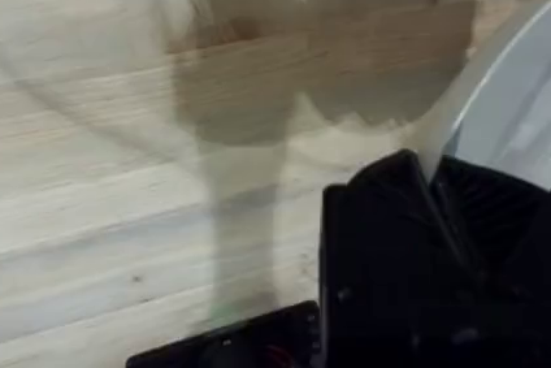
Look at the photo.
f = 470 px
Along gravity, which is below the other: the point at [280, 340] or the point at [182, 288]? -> It's the point at [182, 288].
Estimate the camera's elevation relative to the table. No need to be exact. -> The camera is at 39 centimetres.
